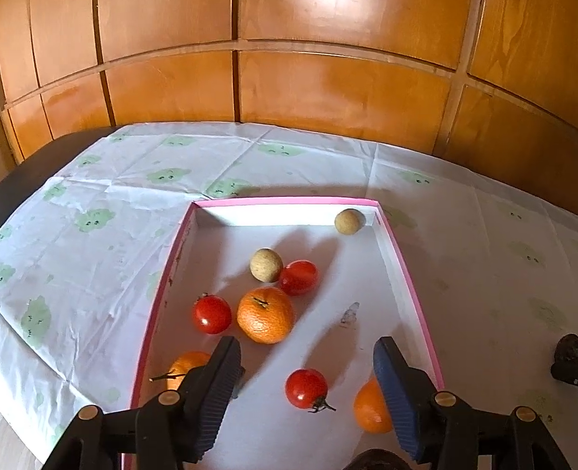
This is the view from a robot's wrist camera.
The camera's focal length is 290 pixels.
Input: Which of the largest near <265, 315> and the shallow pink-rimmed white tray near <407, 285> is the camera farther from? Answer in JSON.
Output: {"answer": "shallow pink-rimmed white tray"}
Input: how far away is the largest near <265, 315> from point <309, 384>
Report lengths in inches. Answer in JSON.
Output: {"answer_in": 2.0}
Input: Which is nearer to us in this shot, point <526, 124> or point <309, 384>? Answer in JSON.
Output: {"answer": "point <309, 384>"}
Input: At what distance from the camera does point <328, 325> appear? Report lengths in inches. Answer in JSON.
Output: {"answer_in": 8.1}
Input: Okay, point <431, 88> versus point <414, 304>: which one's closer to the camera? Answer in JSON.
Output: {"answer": "point <414, 304>"}
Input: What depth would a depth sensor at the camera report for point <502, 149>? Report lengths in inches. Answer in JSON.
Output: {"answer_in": 15.6}
